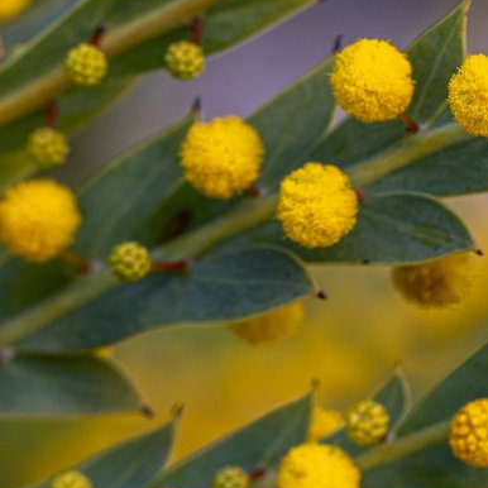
distance camera to the fuzzy yellow blossom at pixel (317, 483)	13.6 centimeters
distance camera to point (319, 207)	13.2 centimeters
depth separation the yellow pollen ball at pixel (316, 205) to point (76, 314)	2.2 centimeters
depth at the green leaf at pixel (181, 300)	14.6 centimeters
